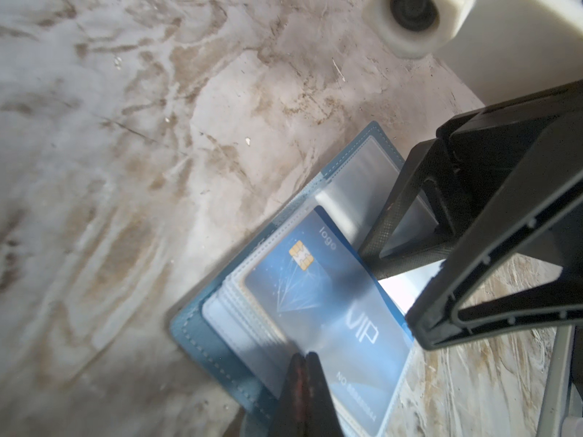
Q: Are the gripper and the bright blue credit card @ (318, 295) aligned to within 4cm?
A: Yes.
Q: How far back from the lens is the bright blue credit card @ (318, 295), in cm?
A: 10.6
